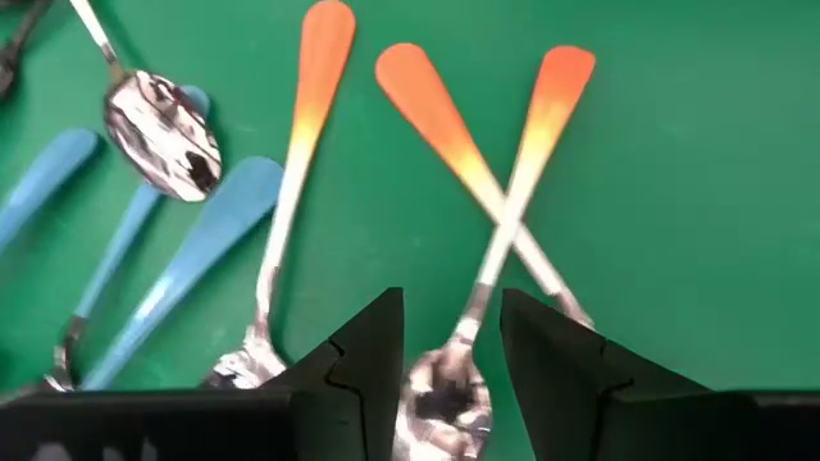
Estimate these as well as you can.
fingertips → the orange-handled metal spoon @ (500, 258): 4cm
